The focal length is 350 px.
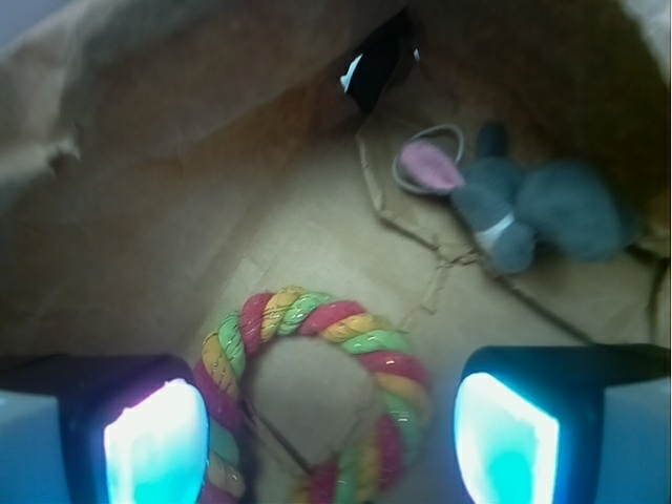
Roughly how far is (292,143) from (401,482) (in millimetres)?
144

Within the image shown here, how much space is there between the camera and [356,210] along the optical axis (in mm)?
156

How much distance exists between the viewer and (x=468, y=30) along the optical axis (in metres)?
0.12

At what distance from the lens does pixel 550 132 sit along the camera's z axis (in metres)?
0.13

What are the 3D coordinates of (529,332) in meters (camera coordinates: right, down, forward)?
(0.087, 0.031, 0.138)

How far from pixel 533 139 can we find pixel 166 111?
0.15 meters

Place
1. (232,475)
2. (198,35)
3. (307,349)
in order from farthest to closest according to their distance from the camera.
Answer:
(307,349) → (232,475) → (198,35)

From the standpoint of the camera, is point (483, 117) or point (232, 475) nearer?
point (232, 475)

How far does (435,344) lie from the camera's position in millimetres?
140

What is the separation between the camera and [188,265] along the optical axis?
0.452ft

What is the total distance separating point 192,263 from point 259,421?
0.221ft

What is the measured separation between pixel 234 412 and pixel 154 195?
0.08 metres

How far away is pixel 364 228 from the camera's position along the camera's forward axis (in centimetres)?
15.4

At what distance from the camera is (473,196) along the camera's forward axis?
127mm

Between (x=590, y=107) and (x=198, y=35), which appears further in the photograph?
(x=590, y=107)

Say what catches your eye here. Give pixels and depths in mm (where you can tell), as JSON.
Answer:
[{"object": "gray animal", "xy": [530, 210], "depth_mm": 111}, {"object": "pink ear", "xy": [428, 167], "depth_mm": 131}, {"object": "striped red-yellow-green rope ring", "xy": [316, 326]}]

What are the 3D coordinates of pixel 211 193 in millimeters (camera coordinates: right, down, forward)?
(-42, -25, 135)

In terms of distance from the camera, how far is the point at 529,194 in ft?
0.37
